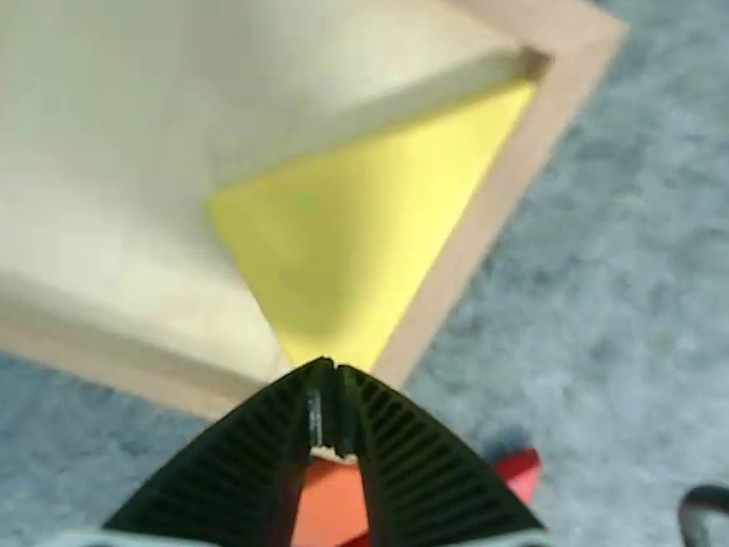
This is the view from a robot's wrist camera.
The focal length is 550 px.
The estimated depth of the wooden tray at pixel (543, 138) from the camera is 11 centimeters.
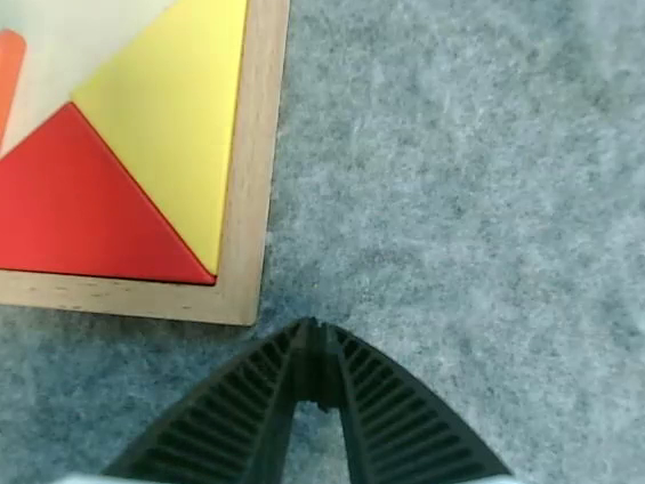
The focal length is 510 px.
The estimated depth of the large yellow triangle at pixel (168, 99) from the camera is 14 centimeters.
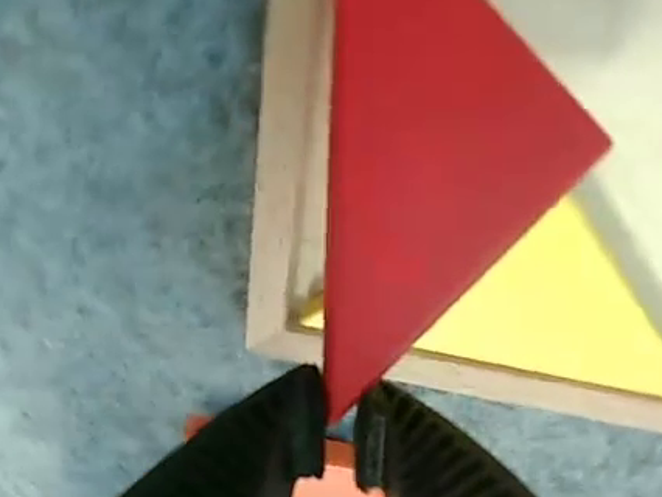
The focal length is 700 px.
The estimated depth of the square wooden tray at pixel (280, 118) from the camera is 15 centimeters.
